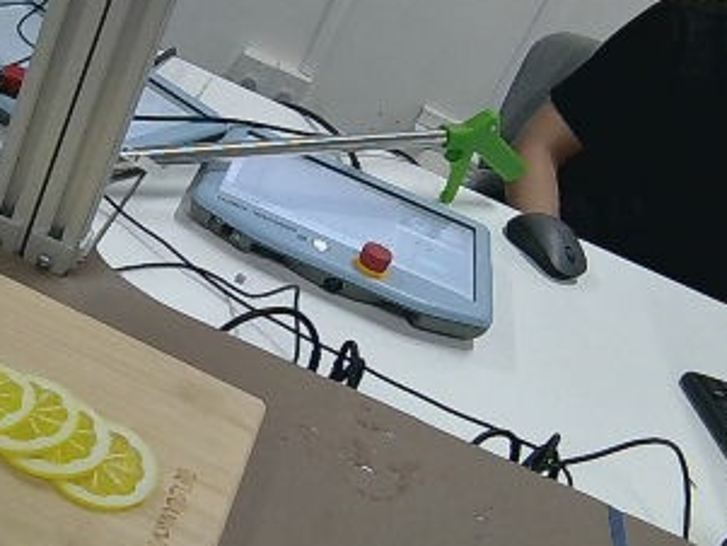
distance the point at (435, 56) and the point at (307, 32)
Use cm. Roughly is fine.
About 29 cm

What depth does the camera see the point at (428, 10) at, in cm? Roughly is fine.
About 251 cm

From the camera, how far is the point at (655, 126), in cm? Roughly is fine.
About 162 cm

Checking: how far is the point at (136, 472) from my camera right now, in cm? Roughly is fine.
About 53 cm

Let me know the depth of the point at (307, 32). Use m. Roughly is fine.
About 2.55 m

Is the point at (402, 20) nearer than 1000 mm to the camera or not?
No

